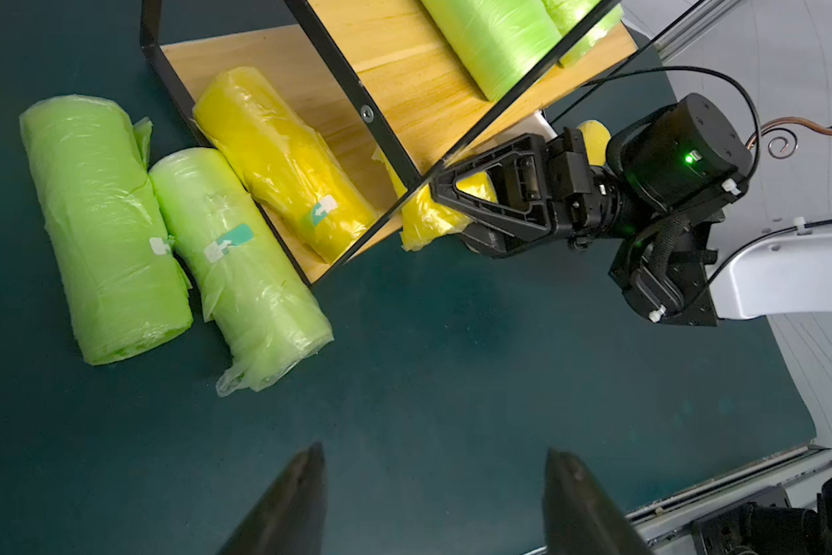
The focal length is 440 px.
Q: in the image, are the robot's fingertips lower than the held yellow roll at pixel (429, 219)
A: Yes.
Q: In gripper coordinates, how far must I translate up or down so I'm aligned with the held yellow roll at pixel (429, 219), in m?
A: Down by 0.032 m.
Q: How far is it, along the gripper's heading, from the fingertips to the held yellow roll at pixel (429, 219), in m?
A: About 0.183 m.
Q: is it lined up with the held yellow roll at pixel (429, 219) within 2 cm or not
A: no
